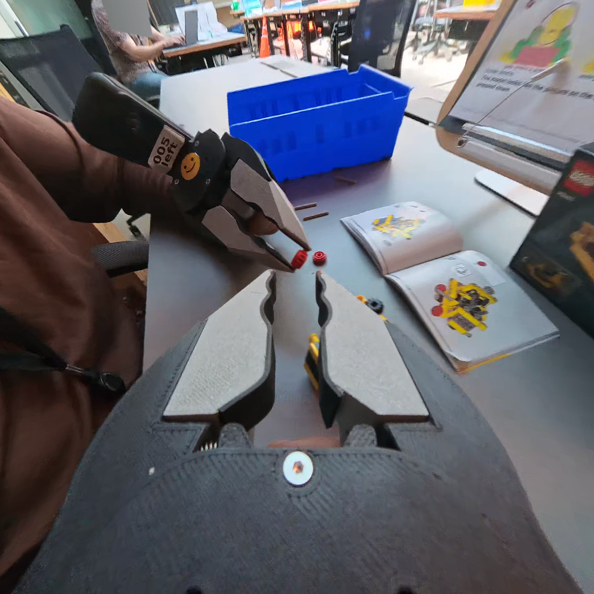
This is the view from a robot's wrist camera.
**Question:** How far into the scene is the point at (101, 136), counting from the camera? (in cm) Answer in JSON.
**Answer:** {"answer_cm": 17.3}

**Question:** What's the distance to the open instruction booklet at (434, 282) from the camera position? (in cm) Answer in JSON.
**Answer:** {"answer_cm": 25.0}

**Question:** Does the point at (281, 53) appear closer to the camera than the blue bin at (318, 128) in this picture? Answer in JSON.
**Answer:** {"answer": false}

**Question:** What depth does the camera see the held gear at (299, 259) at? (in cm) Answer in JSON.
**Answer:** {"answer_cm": 19.3}

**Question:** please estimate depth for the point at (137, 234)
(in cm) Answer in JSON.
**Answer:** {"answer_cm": 178.0}

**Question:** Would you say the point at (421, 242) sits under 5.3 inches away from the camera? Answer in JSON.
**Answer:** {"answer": false}

